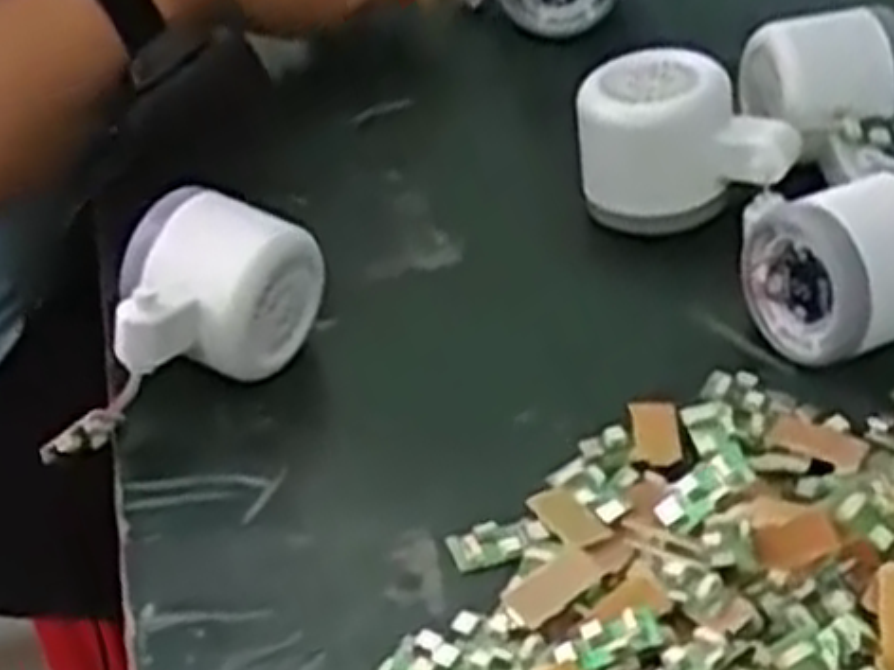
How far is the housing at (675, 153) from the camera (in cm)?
58.4
